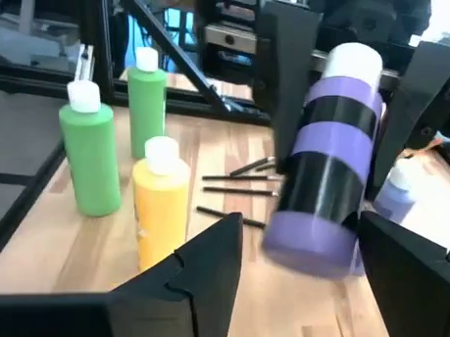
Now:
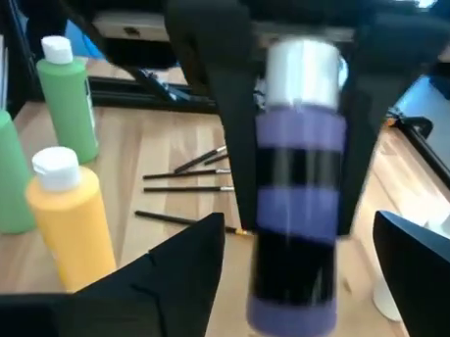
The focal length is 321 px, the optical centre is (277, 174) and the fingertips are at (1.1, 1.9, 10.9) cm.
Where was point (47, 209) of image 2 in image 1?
[150, 189]
